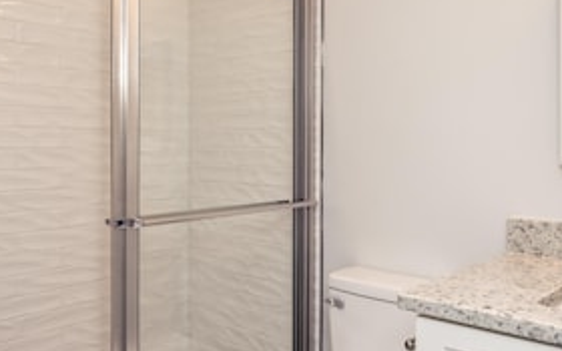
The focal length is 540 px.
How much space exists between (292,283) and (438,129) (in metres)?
0.82

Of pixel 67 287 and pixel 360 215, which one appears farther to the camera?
pixel 67 287

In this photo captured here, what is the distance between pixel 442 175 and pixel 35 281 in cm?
151

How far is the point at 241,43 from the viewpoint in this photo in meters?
1.96

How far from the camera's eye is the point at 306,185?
6.55 feet

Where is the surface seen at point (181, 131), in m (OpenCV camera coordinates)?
(-0.30, -0.15, 1.83)

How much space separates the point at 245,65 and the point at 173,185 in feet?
1.69

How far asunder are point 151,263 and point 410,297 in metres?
0.93

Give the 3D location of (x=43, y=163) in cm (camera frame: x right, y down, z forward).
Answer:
(-83, -5, 218)

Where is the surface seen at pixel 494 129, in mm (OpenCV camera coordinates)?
(626, -135, 1468)

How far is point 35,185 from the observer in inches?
85.2

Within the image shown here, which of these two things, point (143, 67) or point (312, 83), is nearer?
point (143, 67)

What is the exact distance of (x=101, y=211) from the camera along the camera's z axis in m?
2.28

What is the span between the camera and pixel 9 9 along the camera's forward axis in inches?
82.0

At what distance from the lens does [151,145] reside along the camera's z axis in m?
1.69

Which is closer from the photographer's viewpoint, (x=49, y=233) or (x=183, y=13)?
(x=183, y=13)

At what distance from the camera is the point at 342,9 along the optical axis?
1.87 metres

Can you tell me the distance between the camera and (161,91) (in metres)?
1.75

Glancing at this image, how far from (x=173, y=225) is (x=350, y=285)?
1.99 feet

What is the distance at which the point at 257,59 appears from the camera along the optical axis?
1979mm

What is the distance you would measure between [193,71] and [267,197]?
0.50 metres
